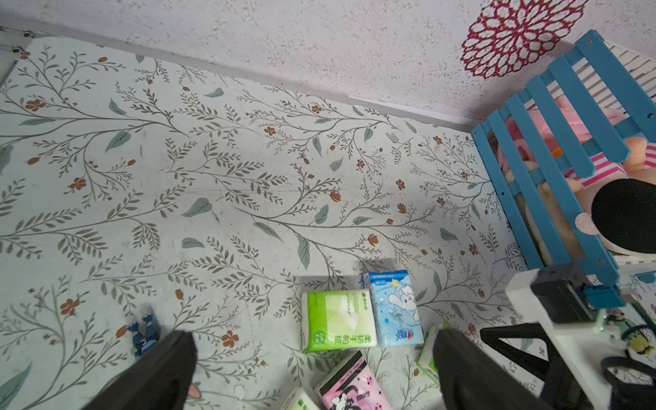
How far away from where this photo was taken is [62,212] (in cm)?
26.2

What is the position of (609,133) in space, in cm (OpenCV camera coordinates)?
(36.9, -8.9, 35.6)

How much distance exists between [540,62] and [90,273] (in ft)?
2.367

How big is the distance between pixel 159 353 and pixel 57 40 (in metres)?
0.467

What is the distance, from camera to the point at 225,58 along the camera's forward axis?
0.426 metres

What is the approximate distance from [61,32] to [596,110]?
0.741 metres

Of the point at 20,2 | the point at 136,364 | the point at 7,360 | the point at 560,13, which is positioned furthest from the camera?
the point at 560,13

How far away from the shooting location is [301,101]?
17.08 inches

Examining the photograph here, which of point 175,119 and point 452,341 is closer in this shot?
point 452,341

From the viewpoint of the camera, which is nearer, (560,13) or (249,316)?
(249,316)

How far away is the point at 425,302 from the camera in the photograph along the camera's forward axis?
36.5 cm

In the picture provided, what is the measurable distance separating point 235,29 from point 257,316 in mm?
379

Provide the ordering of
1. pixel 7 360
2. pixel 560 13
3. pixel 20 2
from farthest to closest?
1. pixel 560 13
2. pixel 20 2
3. pixel 7 360

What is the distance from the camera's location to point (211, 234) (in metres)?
0.303

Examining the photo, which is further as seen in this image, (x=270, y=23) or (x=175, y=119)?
(x=270, y=23)

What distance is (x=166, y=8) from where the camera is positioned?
1.171 feet

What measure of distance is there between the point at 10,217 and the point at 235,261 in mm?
209

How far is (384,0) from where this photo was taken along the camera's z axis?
371mm

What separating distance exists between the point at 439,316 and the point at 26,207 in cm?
47.3

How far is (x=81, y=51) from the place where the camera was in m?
0.340

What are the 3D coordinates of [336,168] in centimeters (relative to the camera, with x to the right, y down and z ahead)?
(1.1, -5.2, 40.2)

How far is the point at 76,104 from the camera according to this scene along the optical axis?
0.310m

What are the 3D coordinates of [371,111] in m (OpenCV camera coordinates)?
(0.077, -0.160, 0.481)
